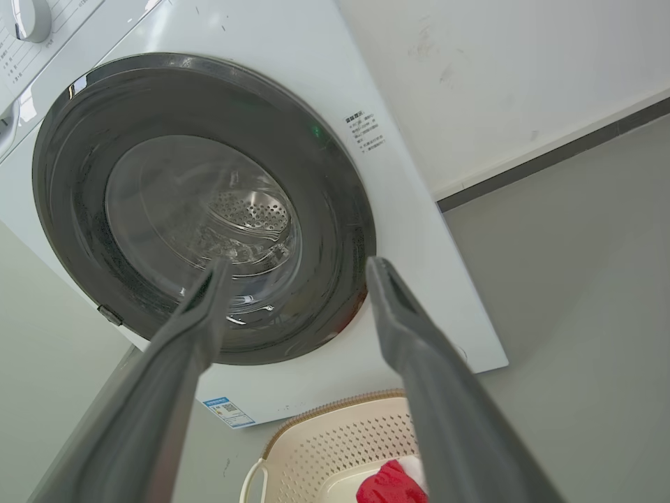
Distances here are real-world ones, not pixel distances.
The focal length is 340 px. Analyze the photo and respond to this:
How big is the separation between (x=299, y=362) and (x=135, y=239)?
36.3 centimetres

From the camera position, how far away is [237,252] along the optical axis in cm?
57.2

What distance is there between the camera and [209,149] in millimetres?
451

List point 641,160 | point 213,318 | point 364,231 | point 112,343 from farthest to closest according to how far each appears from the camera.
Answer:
1. point 112,343
2. point 641,160
3. point 364,231
4. point 213,318

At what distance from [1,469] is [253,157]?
126.9 centimetres

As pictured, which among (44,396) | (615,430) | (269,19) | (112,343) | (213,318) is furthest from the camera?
(112,343)

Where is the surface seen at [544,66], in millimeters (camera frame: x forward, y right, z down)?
(883, 504, -446)

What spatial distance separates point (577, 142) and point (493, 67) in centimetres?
31.5

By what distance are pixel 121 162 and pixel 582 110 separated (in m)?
1.066

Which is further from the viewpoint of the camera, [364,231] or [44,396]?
[44,396]

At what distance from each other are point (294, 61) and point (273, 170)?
4.72 inches

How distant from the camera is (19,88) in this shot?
38.9 centimetres

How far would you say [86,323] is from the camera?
124.1 cm

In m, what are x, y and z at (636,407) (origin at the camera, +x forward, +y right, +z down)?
(0.513, 0.416, 0.216)

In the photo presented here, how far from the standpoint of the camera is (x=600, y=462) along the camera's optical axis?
19.10 inches

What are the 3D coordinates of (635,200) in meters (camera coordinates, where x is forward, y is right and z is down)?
(0.787, 0.630, -0.107)

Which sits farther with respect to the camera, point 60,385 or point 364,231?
point 60,385

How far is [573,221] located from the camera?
0.832 m

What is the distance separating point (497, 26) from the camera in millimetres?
838

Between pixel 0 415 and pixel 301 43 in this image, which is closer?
pixel 301 43

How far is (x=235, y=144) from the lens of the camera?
1.306 ft

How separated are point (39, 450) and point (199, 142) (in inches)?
48.54

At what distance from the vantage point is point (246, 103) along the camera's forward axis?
13.95 inches
